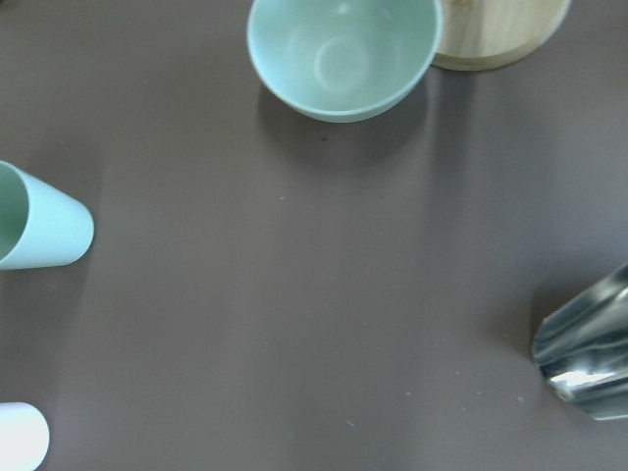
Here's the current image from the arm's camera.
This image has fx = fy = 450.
How far would I have to move to get from the surface at (607, 224) to the surface at (250, 245) in a straight line?
(A) 27.0 inches
(B) 43.7 inches
(C) 10.3 inches
(D) 16.7 inches
=> C
Tell me the distance between the camera and the surface at (250, 245).
(A) 20.2 inches
(B) 6.9 inches
(C) 9.9 inches
(D) 14.1 inches
=> D
At what distance from the camera does the surface at (607, 224) appear?
(A) 18.4 inches
(B) 8.6 inches
(C) 12.6 inches
(D) 5.9 inches
=> C
Is the surface at (110, 192) or the surface at (550, 423) the nearer one?
(A) the surface at (110, 192)
(B) the surface at (550, 423)
=> B
How much more distant than the surface at (195, 304) is the surface at (63, 33)?
(A) 0.5 inches
(B) 1.1 inches
(C) 2.4 inches
(D) 0.2 inches
=> C
Depth to the surface at (386, 401), please.
(A) 12.8 inches
(B) 8.7 inches
=> A
Not the pixel distance, the real one: how far is the surface at (386, 401) from the surface at (550, 423)?
(A) 4.4 inches
(B) 6.5 inches
=> A
